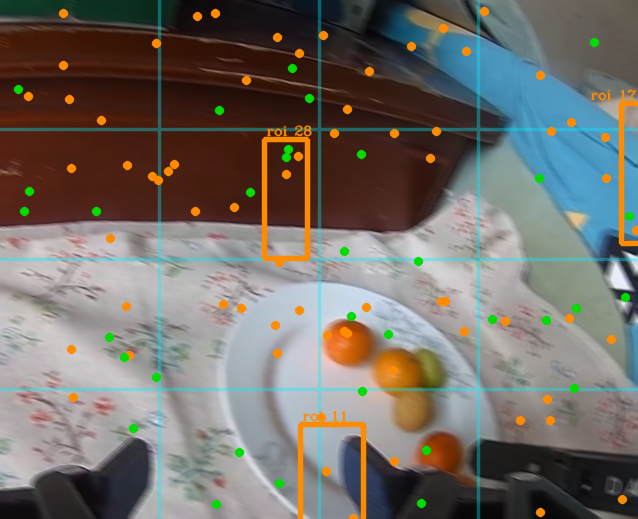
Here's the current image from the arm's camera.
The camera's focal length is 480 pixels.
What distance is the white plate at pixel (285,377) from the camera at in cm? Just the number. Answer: 29.2
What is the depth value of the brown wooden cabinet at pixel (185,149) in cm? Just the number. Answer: 31.1
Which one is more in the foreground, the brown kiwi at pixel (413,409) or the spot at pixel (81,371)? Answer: spot at pixel (81,371)
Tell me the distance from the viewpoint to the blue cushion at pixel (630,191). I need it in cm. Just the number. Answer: 31.1
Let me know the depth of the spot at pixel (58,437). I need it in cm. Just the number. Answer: 20.6
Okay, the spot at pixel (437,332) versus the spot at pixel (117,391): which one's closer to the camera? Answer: spot at pixel (117,391)
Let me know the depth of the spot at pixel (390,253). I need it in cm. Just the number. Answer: 44.0
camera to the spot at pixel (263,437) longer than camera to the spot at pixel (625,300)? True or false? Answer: False.
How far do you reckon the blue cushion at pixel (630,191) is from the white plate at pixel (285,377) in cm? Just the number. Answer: 29.8
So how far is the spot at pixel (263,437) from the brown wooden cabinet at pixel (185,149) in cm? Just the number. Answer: 19.5
